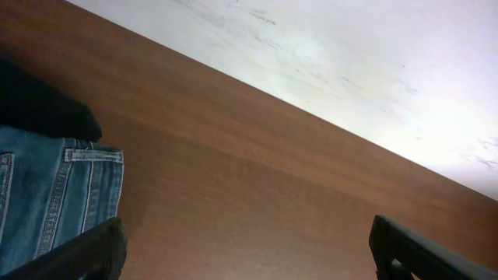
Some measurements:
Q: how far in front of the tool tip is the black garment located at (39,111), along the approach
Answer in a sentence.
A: Only counting the approach direction, the black garment located at (39,111) is forward of the fingertip plane by 22.3 centimeters.
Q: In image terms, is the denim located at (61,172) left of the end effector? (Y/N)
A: Y.
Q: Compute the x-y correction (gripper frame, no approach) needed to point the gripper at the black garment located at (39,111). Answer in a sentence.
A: The alignment correction needed for the black garment located at (39,111) in the tool frame is 26.2 centimeters to the left and 3.2 centimeters down.
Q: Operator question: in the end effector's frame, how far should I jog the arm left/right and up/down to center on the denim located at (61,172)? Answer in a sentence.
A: To center the denim located at (61,172) on the tool axis, the gripper moves 19.4 centimeters to the left and 7.0 centimeters down.
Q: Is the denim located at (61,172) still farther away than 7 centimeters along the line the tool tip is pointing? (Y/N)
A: Y.
